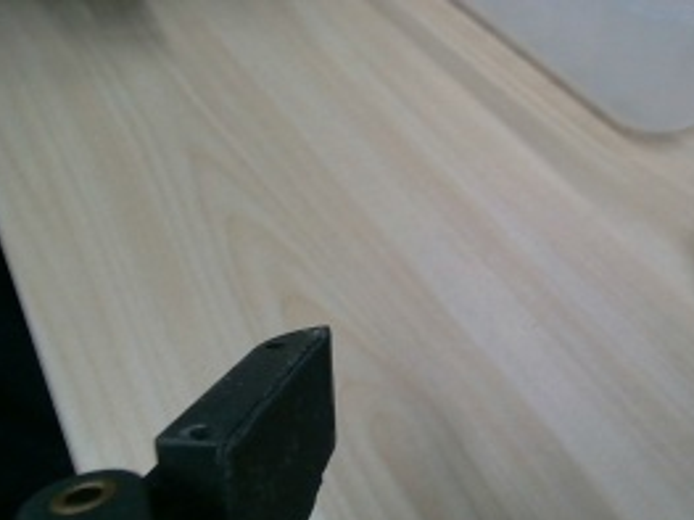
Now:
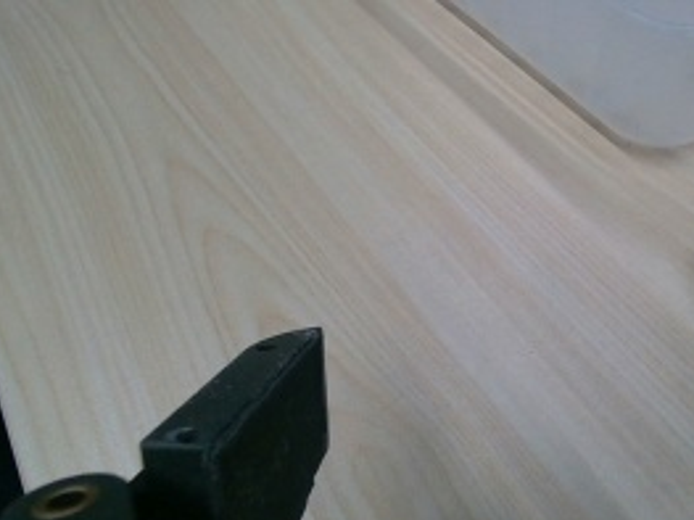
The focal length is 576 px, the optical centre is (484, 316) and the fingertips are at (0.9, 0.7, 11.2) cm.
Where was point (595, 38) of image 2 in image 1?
[593, 29]
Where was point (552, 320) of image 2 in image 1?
[556, 296]
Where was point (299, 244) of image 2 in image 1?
[316, 229]
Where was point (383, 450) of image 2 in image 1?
[399, 416]
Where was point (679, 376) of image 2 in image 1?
[675, 346]
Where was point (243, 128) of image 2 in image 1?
[261, 122]
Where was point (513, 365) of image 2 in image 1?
[518, 338]
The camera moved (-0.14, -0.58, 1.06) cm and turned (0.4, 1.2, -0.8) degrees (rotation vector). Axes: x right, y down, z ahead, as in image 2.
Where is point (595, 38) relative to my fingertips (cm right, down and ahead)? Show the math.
In image 1: (593, 29)
Lens distortion: small
With the camera's turn undone = (593, 29) rotated by (-0.4, -1.2, 0.8) degrees = (584, 37)
Shift in x = 584 - 595 = -11 px
Pixels from centre = 584 - 484 = 100 px
Depth = (focal length * move right - pixels from centre * move ahead) / shift = (576 * (-0.14) - 100 * 1.06) / (-11) = (-80.64 - 106) / (-11) = -186.64 / (-11) = 17.0 cm
Right of the camera = (x - centre x) * depth / focal length = (595 - 484) * 17.0 / 576 = 3.3 cm
Down from the camera = (y - centre y) * depth / focal length = (38 - 316) * 17.0 / 576 = -8.2 cm
From the fingertips = (right, down, depth) - fingertips = (3.3, -8.2, 17.0) - (0.9, 0.7, 11.2) = (2.4, -8.9, 5.8) cm
If I closed now, would that point be between the fingertips? no
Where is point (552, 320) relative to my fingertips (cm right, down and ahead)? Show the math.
In image 1: (556, 296)
Lens distortion: small
With the camera's turn undone = (556, 296) rotated by (-0.4, -1.2, 0.8) degrees = (544, 301)
Shift in y = 301 - 320 = -19 px
Pixels from centre = 301 - 316 = -15 px
Depth = (focal length * move down - pixels from centre * move ahead) / shift = (576 * (-0.58) - (-15) * 1.06) / (-19) = (-334.08 - (-15.9)) / (-19) = -318.18 / (-19) = 16.7 cm
Right of the camera = (x - centre x) * depth / focal length = (552 - 484) * 16.7 / 576 = 2.0 cm
Down from the camera = (y - centre y) * depth / focal length = (320 - 316) * 16.7 / 576 = 0.1 cm
From the fingertips = (right, down, depth) - fingertips = (2.0, 0.1, 16.7) - (0.9, 0.7, 11.2) = (1.1, -0.6, 5.5) cm
If I closed now, would that point be between the fingertips? no
